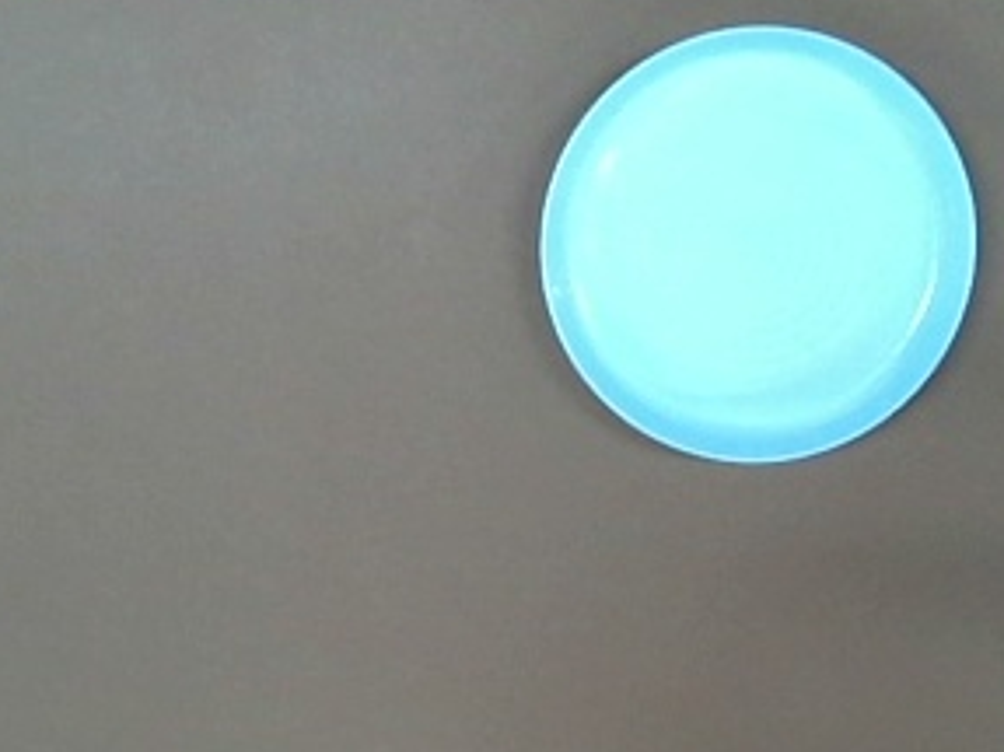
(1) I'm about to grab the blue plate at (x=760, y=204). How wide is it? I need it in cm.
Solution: 18.5 centimeters
